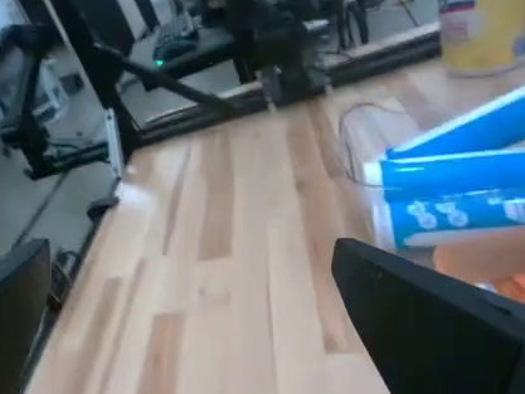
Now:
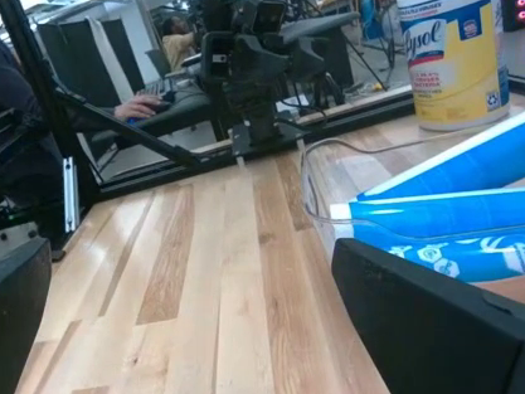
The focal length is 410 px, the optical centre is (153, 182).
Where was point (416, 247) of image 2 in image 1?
[434, 202]
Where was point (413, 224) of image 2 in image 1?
[435, 182]
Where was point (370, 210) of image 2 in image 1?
[398, 168]
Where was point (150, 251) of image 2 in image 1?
[197, 196]
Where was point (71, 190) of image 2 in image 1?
[114, 139]
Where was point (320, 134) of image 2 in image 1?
[347, 78]
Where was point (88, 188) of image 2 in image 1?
[128, 135]
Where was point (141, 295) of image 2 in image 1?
[197, 236]
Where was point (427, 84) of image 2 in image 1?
[456, 33]
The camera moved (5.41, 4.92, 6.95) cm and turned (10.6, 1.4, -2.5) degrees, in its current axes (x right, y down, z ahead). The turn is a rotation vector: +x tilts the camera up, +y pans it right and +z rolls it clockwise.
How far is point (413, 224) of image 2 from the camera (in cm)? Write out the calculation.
Match in image 1: (435, 182)
Lens distortion: small
With the camera's turn undone = (435, 182) rotated by (-10.6, -1.4, 2.5) degrees = (424, 270)
Parallax in y = 270 − 224 = 46 px
Pixels from centre = 270 − 182 = 88 px
Depth = (focal length × move down − pixels from centre × move ahead) / parallax = (410 × 4.92 − 88 × 6.95) / 46 = (2017.2 − 611.6) / 46 = 1405.6 / 46 = 30.6 cm
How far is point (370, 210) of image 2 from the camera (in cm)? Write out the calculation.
Match in image 1: (398, 168)
Lens distortion: small
With the camera's turn undone = (398, 168) rotated by (-10.6, -1.4, 2.5) degrees = (386, 255)
Parallax in y = 255 − 210 = 45 px
Pixels from centre = 255 − 182 = 73 px
Depth = (focal length × move down − pixels from centre × move ahead) / parallax = (410 × 4.92 − 73 × 6.95) / 45 = (2017.2 − 507.35) / 45 = 1509.85 / 45 = 33.6 cm
